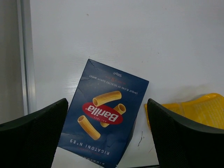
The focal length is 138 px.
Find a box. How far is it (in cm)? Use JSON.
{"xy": [105, 119], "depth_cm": 28.3}
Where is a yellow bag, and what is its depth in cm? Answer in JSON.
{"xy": [203, 110], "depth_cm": 30.1}
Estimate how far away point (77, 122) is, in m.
0.281
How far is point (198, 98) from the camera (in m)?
0.326
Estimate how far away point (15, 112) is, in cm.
35.7
